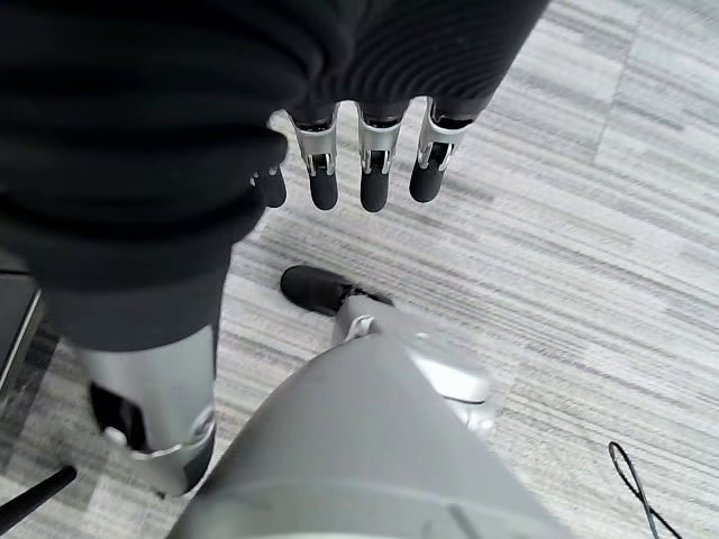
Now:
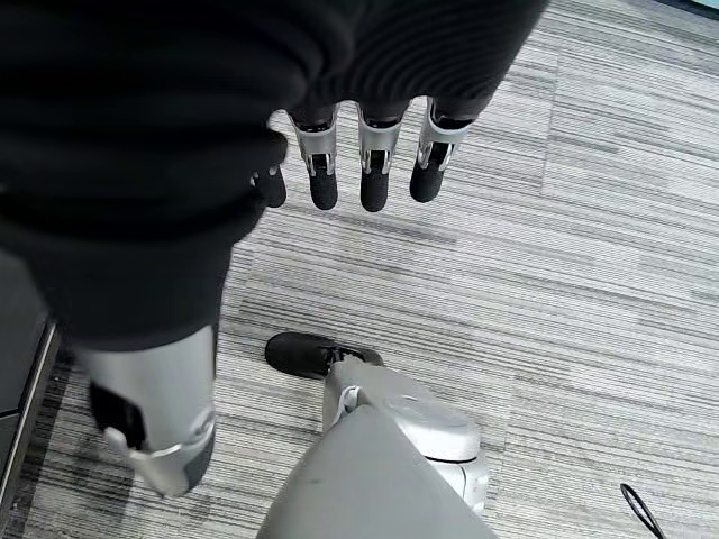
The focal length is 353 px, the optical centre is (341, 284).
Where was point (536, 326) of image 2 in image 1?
[559, 298]
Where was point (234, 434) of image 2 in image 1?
[240, 354]
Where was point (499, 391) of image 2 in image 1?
[508, 357]
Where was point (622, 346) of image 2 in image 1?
[644, 333]
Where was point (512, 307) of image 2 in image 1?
[539, 275]
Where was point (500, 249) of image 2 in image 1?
[538, 214]
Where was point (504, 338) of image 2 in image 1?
[524, 306]
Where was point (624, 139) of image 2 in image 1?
[691, 118]
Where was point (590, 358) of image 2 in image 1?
[608, 340]
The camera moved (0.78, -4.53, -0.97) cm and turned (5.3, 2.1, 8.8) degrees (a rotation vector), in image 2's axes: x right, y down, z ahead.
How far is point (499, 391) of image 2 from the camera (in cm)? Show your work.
Match in image 1: (508, 357)
Lens distortion: small
Corrected for the turn = (508, 357) rotated by (-5.3, -2.1, -8.8) degrees = (507, 364)
Disparity in y = 364 − 391 = -27 px
Pixels from centre = 364 − 284 = 80 px
Depth = (focal length × move down − pixels from centre × move ahead) / disparity = (353 × (-4.53) − 80 × (-0.97)) / (-27) = (-1599.09 − (-77.6)) / (-27) = -1521.49 / (-27) = 56.4 cm
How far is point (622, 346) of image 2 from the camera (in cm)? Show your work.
Match in image 1: (644, 333)
Lens distortion: small
Corrected for the turn = (644, 333) rotated by (-5.3, -2.1, -8.8) degrees = (632, 319)
Disparity in y = 319 − 346 = -27 px
Pixels from centre = 319 − 284 = 35 px
Depth = (focal length × move down − pixels from centre × move ahead) / disparity = (353 × (-4.53) − 35 × (-0.97)) / (-27) = (-1599.09 − (-33.95)) / (-27) = -1565.14 / (-27) = 58.0 cm
